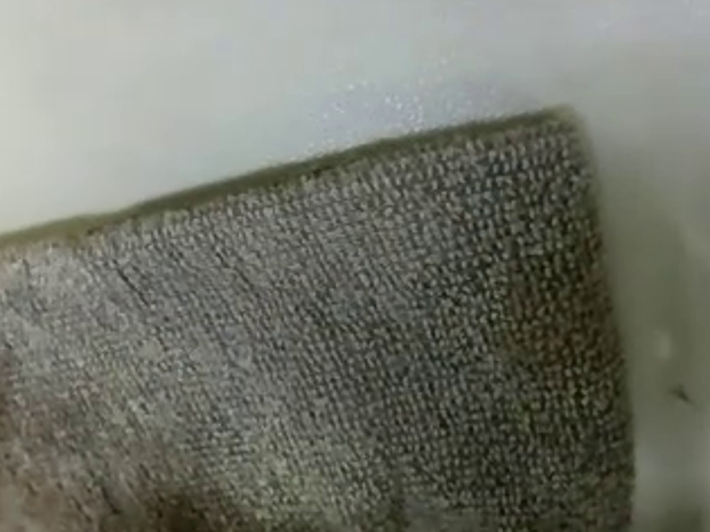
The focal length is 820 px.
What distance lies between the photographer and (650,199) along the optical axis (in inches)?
4.74

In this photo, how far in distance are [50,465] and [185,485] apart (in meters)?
0.028

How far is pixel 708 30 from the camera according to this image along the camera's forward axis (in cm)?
11.2

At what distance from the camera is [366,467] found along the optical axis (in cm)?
13.5

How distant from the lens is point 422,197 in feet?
0.396

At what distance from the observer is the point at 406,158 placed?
120mm

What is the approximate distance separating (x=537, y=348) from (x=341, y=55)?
2.12 inches

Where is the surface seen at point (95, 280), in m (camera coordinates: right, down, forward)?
(-0.043, 0.002, 0.133)

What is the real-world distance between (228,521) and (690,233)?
93 mm

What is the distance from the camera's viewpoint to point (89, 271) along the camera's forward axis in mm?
133

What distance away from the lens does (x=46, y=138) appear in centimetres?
13.4

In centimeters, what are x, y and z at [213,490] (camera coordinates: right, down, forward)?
(-2.5, 4.0, 14.1)

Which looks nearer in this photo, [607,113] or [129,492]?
[607,113]

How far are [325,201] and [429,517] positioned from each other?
5.6 cm

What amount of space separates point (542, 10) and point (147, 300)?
7.7 centimetres

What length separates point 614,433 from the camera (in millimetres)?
130

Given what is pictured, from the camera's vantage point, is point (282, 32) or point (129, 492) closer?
point (282, 32)

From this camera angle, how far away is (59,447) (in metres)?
0.145

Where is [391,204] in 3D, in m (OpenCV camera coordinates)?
(0.005, -0.009, 0.122)

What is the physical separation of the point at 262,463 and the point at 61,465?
0.041 meters

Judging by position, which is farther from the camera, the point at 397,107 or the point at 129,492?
the point at 129,492
